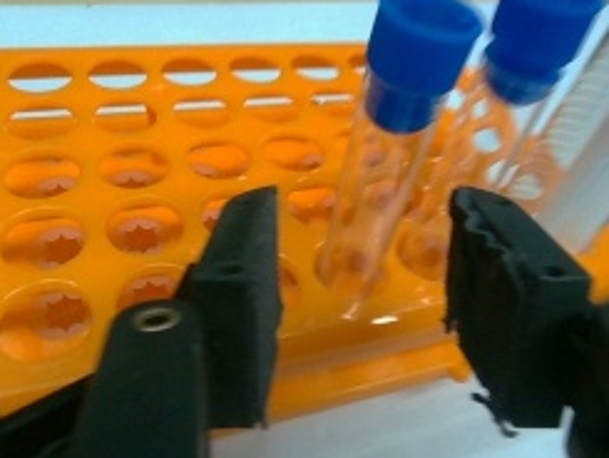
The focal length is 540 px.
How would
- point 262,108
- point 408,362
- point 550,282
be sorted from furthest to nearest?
point 262,108 > point 408,362 > point 550,282

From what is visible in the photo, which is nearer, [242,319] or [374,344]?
[242,319]

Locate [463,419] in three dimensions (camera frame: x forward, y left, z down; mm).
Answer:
(161, -48, 57)

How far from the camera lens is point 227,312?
74mm

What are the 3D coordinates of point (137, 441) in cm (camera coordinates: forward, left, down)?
(5.0, 1.5, 2.0)

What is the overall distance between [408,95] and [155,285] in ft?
0.234

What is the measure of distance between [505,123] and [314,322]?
0.057 metres

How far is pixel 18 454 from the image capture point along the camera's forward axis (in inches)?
2.42

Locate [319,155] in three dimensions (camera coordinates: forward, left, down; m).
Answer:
(0.161, -0.004, -0.022)

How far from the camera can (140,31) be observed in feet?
0.924

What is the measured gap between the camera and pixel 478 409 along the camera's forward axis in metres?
0.164

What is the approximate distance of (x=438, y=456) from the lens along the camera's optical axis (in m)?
0.152

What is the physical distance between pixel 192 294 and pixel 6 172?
0.291 ft

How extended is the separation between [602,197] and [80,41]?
0.801ft

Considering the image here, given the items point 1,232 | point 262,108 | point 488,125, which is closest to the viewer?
point 488,125

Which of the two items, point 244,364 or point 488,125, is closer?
point 244,364

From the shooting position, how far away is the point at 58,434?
6.5 centimetres

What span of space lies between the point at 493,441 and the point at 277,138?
0.110m

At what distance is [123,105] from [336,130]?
0.065 meters

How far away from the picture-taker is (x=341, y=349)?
0.123 meters

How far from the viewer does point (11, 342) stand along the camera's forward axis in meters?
0.109

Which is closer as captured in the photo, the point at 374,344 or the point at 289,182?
the point at 374,344

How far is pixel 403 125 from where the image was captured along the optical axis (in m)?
0.088
